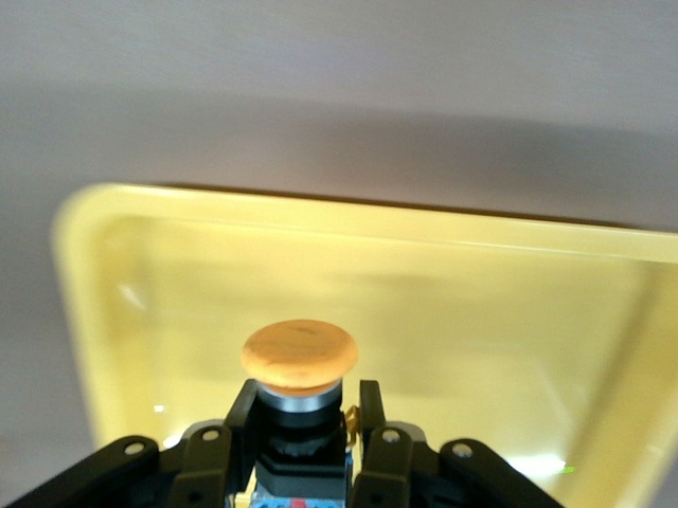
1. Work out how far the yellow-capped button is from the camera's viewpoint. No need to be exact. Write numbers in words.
Five inches
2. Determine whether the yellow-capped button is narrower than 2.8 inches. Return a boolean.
True
